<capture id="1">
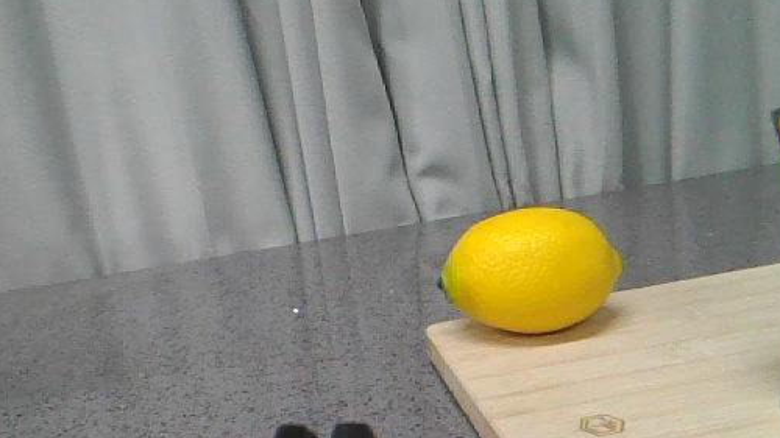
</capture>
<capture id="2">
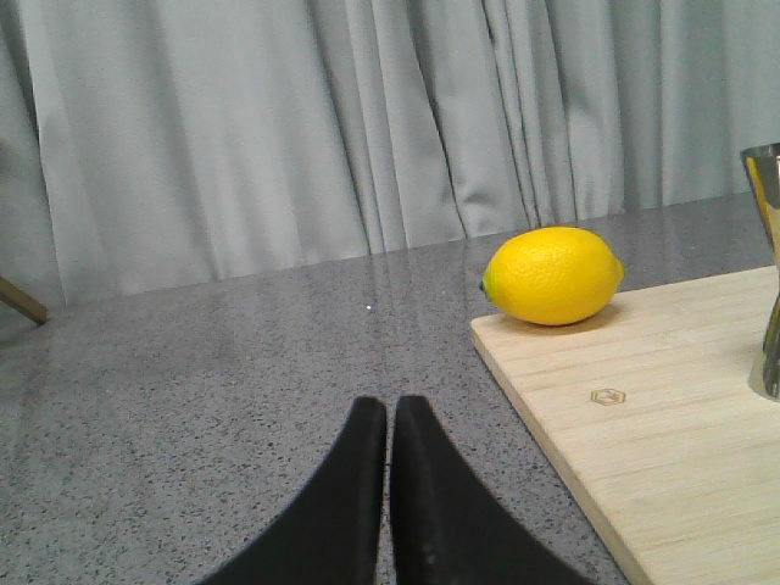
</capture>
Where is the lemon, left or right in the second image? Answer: Right.
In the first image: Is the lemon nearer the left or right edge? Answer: Right.
